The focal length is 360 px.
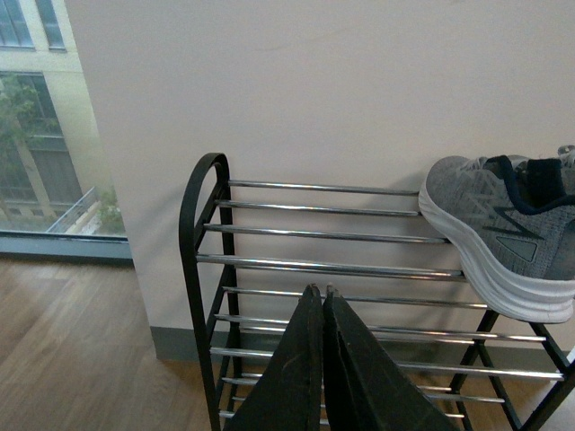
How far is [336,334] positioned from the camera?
0.08 meters

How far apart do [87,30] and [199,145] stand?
192 millimetres

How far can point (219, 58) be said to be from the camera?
1.477 feet

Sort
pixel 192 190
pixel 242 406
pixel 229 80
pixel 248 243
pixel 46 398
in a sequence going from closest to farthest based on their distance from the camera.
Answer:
pixel 242 406 → pixel 192 190 → pixel 229 80 → pixel 248 243 → pixel 46 398

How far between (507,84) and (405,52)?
140 millimetres

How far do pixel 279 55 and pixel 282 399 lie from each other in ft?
1.48

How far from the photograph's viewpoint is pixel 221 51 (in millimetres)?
445

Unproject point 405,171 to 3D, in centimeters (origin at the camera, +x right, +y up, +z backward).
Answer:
(17.3, 7.1, -52.1)

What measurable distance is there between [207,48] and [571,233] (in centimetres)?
42.2

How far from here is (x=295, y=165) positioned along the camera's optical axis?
1.726ft

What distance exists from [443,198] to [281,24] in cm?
27.8

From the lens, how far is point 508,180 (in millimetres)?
312

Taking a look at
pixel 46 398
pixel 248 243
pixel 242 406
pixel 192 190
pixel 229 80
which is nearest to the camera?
pixel 242 406

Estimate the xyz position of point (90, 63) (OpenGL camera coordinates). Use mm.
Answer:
(-255, 204, -460)

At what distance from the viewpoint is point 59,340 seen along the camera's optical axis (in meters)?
0.90

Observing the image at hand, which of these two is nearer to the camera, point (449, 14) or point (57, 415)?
point (449, 14)

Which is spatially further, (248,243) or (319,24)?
(248,243)

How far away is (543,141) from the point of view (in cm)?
48.9

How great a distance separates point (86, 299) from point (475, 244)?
1058mm

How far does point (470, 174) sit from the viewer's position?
0.37 meters

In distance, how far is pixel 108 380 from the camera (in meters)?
0.80

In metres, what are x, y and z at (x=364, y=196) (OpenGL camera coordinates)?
(0.117, 0.037, -0.543)
